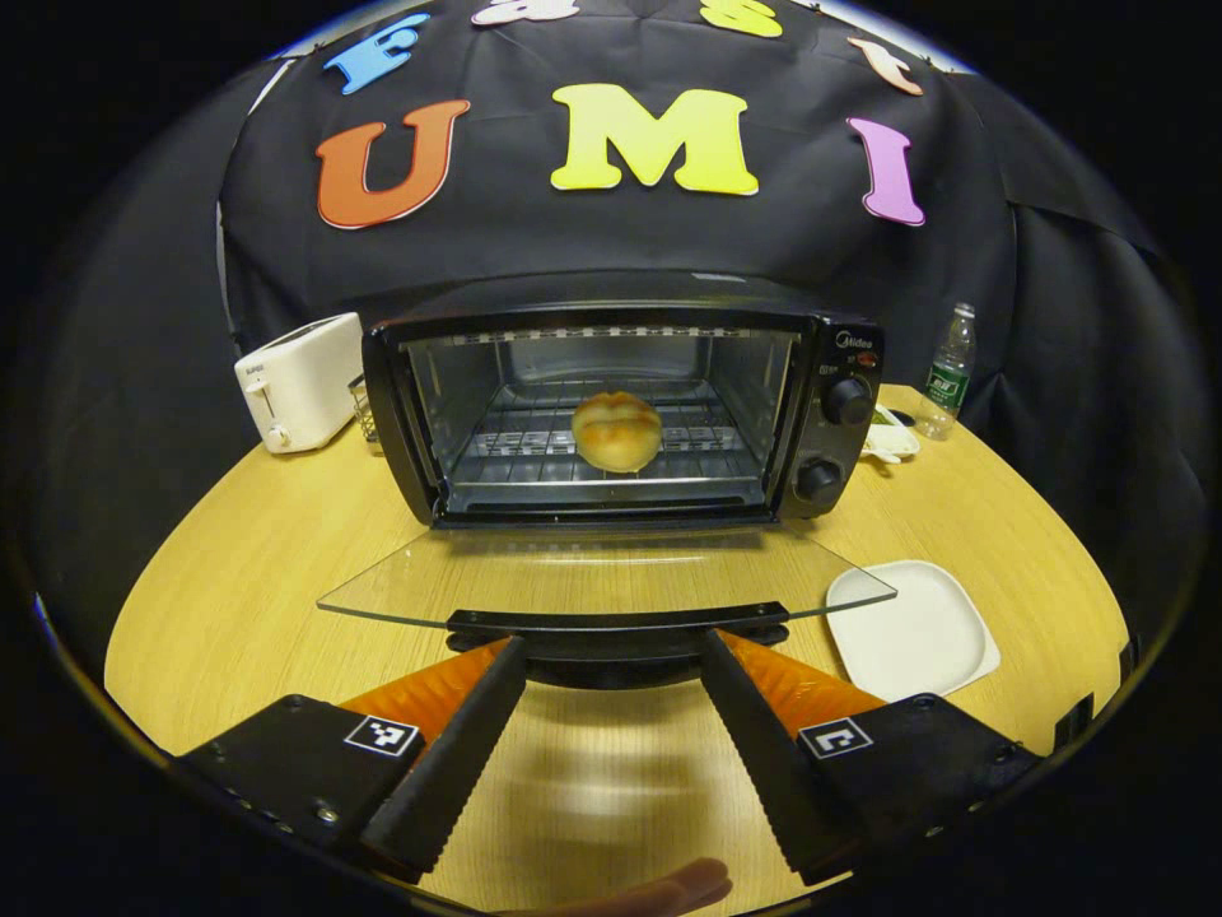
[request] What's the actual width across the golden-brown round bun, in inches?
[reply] Approximately 2.5 in
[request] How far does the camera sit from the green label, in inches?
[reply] Approximately 15.3 in
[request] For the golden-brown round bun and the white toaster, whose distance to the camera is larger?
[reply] The white toaster
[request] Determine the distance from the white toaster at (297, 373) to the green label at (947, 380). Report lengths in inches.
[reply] Approximately 32.3 in
